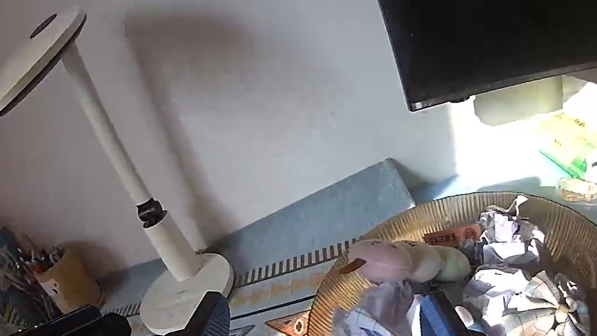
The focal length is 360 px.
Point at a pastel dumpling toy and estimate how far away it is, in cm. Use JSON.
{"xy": [380, 261], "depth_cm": 25.0}
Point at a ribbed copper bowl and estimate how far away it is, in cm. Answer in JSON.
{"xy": [581, 251], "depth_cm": 25.3}
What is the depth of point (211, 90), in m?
0.445
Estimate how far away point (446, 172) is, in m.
0.524
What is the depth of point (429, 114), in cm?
48.0
